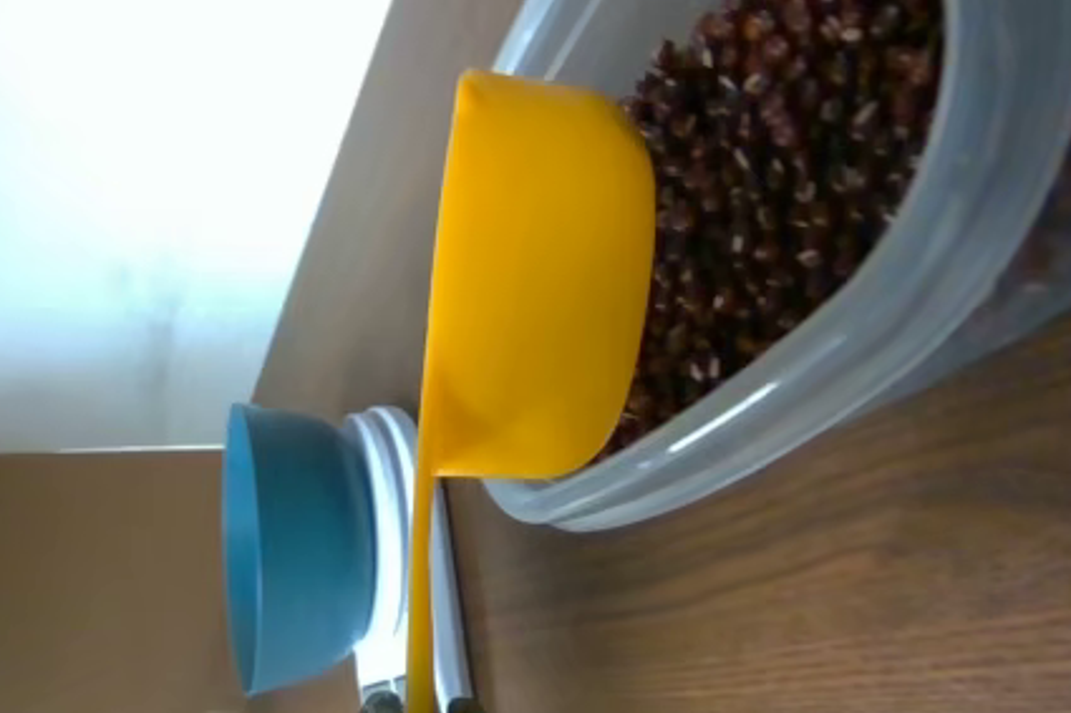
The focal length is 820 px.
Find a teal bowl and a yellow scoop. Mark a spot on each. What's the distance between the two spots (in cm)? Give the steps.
Teal bowl: pixel (301, 527), depth ≈ 40.9 cm
Yellow scoop: pixel (548, 207), depth ≈ 12.0 cm
Offset across the image ≈ 11.5 cm
Depth offset = 40.9 - 12.0 = 28.9 cm
Straight-line distance = sqrt(offset across the image^2 + depth offset^2) = sqrt(11.5^2 + 28.9^2) = 31.1 cm
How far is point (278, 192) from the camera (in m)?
0.718
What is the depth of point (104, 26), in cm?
52.9
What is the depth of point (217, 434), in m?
1.265
